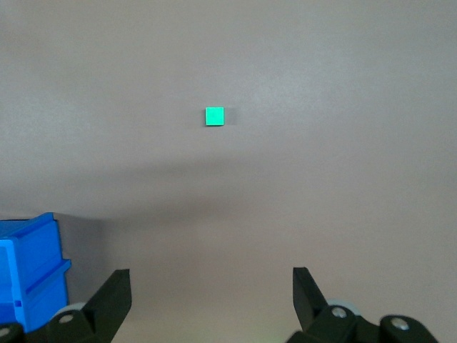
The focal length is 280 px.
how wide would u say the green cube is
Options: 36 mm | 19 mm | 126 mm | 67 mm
36 mm
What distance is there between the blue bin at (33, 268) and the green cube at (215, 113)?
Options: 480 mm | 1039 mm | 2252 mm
480 mm
